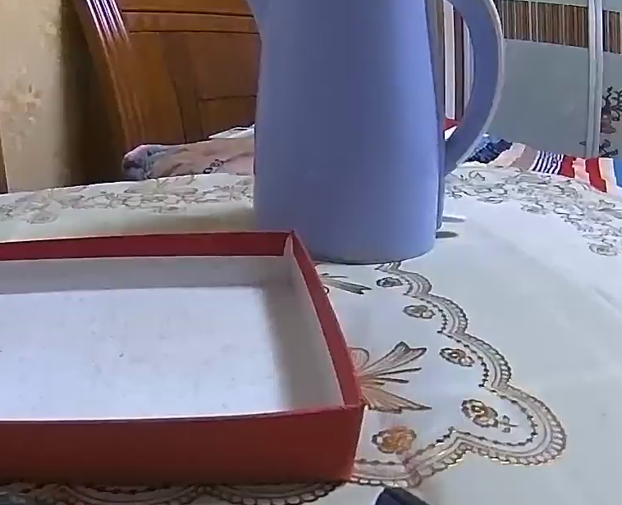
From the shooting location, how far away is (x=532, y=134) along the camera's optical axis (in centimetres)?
340.9

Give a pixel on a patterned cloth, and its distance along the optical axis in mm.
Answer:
(559, 348), 322 mm

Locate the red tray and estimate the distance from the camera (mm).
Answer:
(25, 451), 184 mm

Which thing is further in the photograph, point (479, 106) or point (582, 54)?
point (582, 54)

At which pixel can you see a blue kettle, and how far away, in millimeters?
(354, 111), 420 millimeters

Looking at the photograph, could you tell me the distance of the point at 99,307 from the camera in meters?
0.34

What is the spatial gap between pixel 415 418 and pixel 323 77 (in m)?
0.25

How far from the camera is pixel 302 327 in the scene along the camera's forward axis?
0.32m

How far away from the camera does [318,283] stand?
0.995 ft

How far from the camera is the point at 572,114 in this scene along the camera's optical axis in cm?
324.2

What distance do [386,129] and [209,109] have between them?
3.576 feet

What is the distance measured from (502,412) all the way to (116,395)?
0.567 ft

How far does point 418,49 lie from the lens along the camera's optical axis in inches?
16.85

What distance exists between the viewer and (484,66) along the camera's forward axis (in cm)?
46.7

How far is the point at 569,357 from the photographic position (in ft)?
1.03

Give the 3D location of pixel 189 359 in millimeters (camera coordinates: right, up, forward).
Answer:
(-58, -51, 287)

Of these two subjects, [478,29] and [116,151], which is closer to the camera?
[478,29]

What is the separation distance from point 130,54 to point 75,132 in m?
0.21

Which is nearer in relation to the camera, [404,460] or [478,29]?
[404,460]

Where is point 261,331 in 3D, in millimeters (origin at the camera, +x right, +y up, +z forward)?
(-26, -41, 320)
